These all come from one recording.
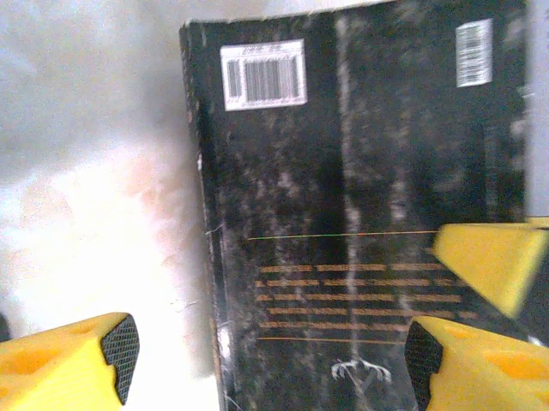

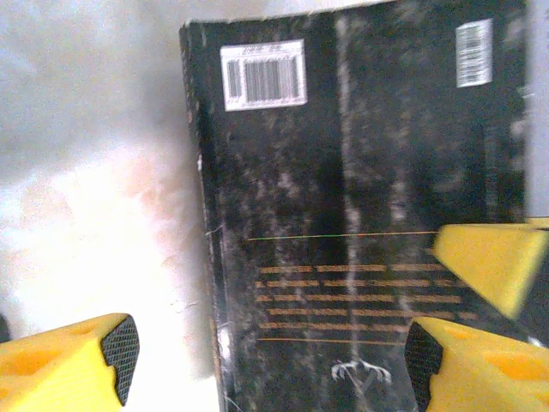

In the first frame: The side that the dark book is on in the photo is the right.
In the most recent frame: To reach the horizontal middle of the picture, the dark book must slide left.
